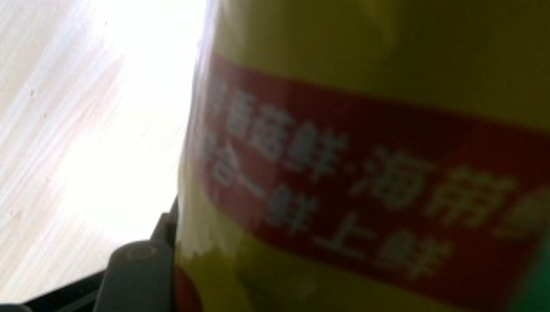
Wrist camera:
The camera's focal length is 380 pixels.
Input: How far does the camera sit from the spot at pixel (x=71, y=273) (mm)? Answer in JSON.
Output: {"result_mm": 306}
Input: Straight-line distance, the spot at pixel (x=115, y=160) to the spot at pixel (x=109, y=111) (mm)? Answer in JSON.
Output: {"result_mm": 46}
Input: Tell me how far into the scene the spot at pixel (x=12, y=271) sits, measured from the camera. [mm] Answer in JSON.
Output: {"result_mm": 246}
Input: Looking at this photo, would you say the spot at pixel (x=109, y=111) is nearer to the camera than the spot at pixel (x=208, y=250)? Answer in JSON.
Output: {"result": false}
Input: I want to know how far the spot at pixel (x=14, y=68) is from the camera. [mm] Answer in JSON.
Output: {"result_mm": 172}
Input: Compute the depth of the spot at pixel (x=115, y=160) in camera coordinates. [mm] Answer in JSON.
Output: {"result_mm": 271}
Input: Judge whether the spot at pixel (x=115, y=78) lies more than 92 mm away from the camera. Answer in JSON.
Output: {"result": true}
Input: distance from the spot at pixel (x=71, y=273) to the spot at pixel (x=12, y=271) (mm)? Answer in JSON.
Output: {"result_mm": 63}
